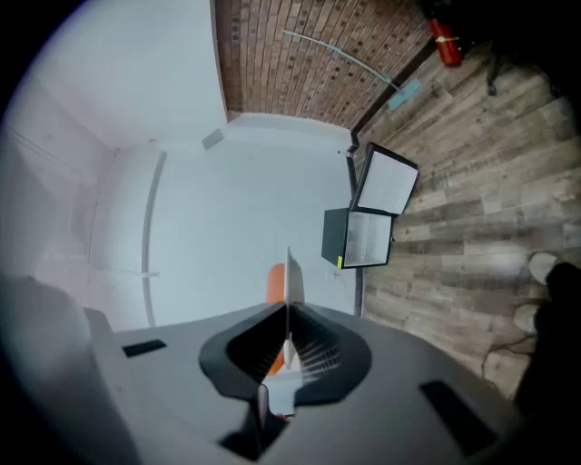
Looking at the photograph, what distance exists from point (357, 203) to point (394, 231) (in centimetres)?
46.9

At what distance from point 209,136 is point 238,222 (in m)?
0.877

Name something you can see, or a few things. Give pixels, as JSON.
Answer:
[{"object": "plate", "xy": [290, 278]}, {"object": "food", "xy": [273, 283]}]

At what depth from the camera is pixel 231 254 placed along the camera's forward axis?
108.4 cm

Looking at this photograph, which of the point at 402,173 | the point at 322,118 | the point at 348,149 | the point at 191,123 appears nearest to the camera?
the point at 402,173

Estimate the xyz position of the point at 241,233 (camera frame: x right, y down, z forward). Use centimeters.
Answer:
(-41.9, 1.2, 111.9)

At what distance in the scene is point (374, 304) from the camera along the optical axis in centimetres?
110.5

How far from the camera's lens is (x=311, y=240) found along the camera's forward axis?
122.7cm

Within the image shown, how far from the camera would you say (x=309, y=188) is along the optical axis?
1.275m

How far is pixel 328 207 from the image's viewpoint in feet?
4.249

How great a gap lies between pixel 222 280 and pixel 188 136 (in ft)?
4.520

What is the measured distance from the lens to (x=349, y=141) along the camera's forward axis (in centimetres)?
128.8

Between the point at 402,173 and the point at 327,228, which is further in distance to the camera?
the point at 327,228

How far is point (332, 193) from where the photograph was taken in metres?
1.323

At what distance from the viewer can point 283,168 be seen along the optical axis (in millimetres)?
1247

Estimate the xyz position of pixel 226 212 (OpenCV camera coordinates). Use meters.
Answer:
(-0.560, -0.168, 1.109)

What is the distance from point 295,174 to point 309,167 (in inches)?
6.88

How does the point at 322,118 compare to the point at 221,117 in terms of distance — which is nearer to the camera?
the point at 221,117
